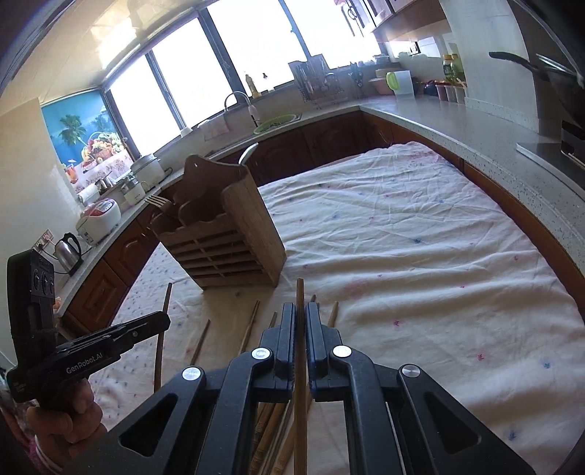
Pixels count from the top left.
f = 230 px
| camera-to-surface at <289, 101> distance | 144.4 cm. |
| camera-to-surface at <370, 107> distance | 84.3 cm. |
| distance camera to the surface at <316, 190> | 45.0 cm. |
